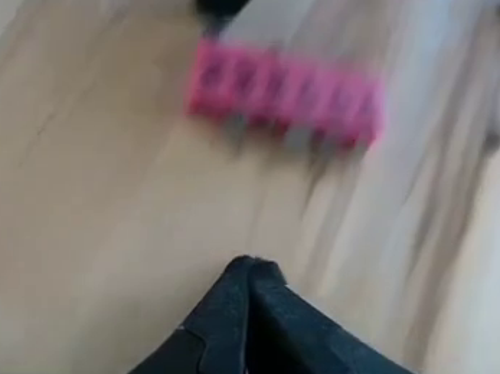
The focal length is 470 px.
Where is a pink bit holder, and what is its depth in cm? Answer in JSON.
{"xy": [258, 88], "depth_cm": 11.0}
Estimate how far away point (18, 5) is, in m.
0.11
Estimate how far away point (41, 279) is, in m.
0.10
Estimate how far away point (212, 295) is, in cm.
9.1
